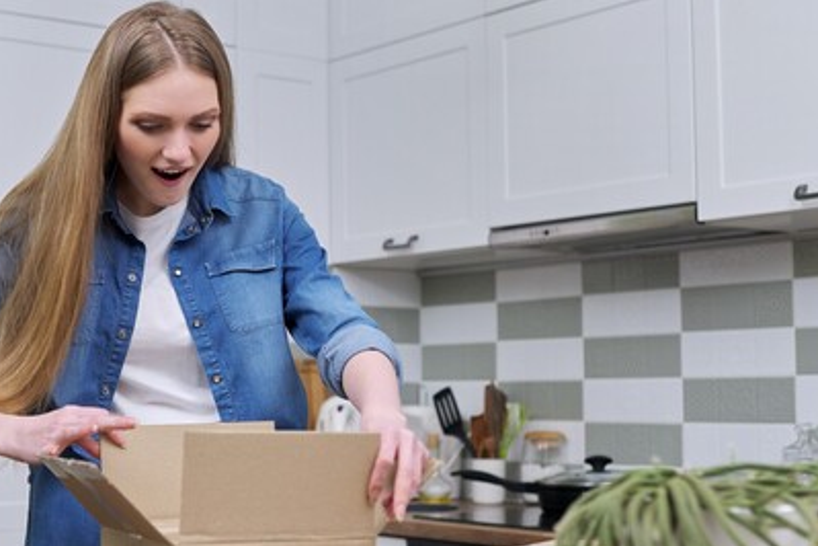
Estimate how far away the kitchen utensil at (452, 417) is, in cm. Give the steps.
Edges: (444, 387), (472, 457)
Real size ≈ 20.1 cm
Size in the image = √((472 − 444)² + (457 − 387)²) = 75 px
Focal length ≈ 1270 px
Distance from the camera = focal length × real size / size in the image = 1270 × 20.1 / 75 = 340.4 cm
